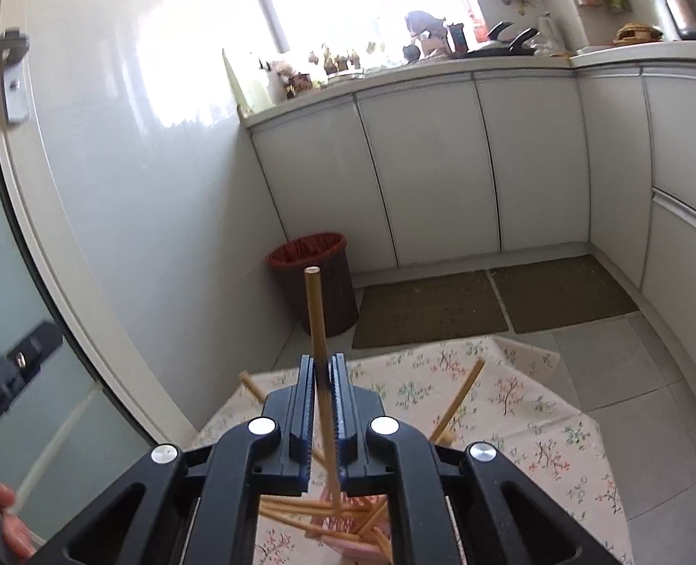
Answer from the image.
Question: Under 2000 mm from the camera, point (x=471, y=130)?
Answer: Yes.

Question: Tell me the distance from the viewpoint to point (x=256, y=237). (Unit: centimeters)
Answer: 100

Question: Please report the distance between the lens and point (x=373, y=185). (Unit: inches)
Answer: 41

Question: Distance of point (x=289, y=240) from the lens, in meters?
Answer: 1.22

